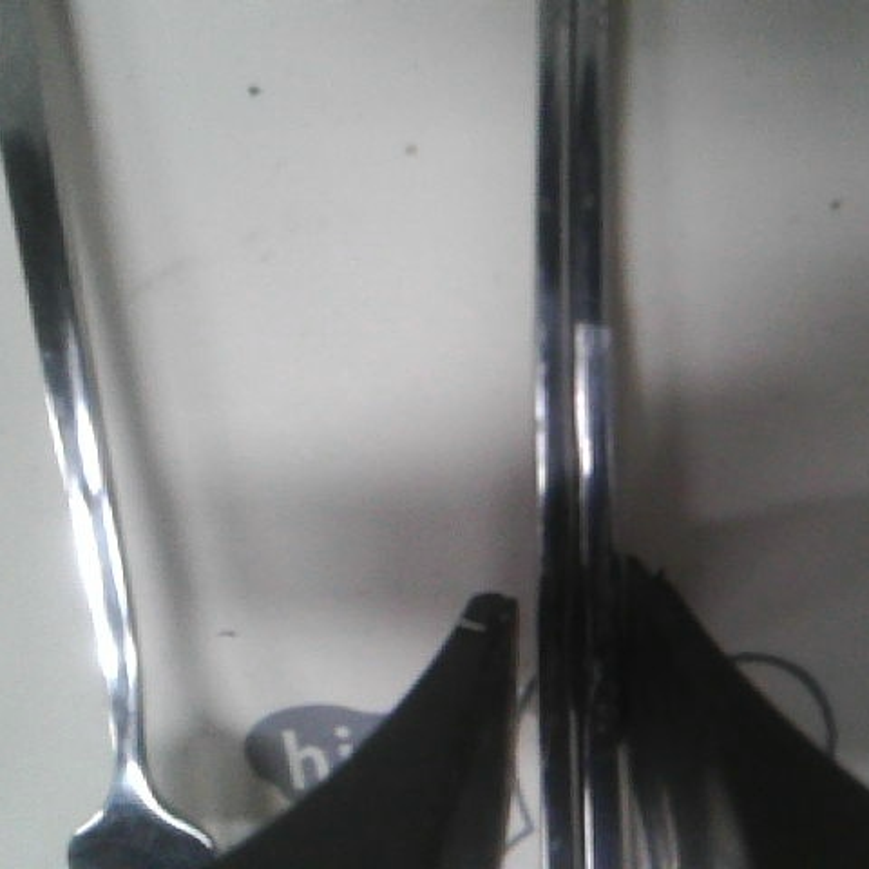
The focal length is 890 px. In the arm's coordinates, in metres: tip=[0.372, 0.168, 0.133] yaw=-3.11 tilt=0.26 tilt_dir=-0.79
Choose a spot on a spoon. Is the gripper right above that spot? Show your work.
Spoon: pixel (136, 833)
Spot straight below the gripper: (593, 627)
Offset right in the image ≈ -0.067 m
Offset up in the image ≈ -0.029 m
Image right, in the arm's axes = (cos(yaw), sin(yaw)) = (cos(-3.11), sin(-3.11)) = (-1.000, -0.032)
Image up, in the arm's axes = (-sin(yaw), cos(yaw)) = (0.032, -1.000)
Move = offset right × image right + offset up × image up = -0.067 × (-1.000, -0.032) + (-0.029) × (0.032, -1.000) = (0.066, 0.031) m
New position = tip + move = (0.372, 0.168) + (0.066, 0.031) = (0.438, 0.199) m
Distance to move = √(0.066² + 0.031²) = 0.073 m
Lined up (within 0.02 m)? 0.073 ≥ 0.02, so no
